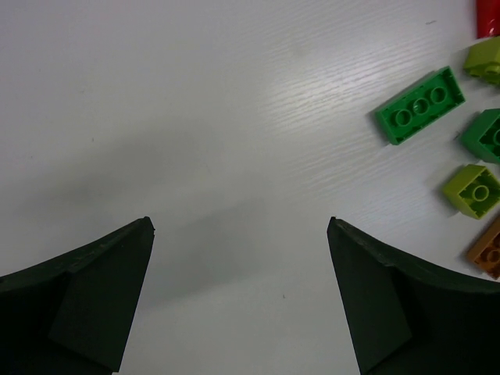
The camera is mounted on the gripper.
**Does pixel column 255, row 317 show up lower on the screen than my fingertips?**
yes

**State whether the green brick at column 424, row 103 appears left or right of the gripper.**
right

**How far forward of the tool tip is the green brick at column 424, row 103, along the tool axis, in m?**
0.123

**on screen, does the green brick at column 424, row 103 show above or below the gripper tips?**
above

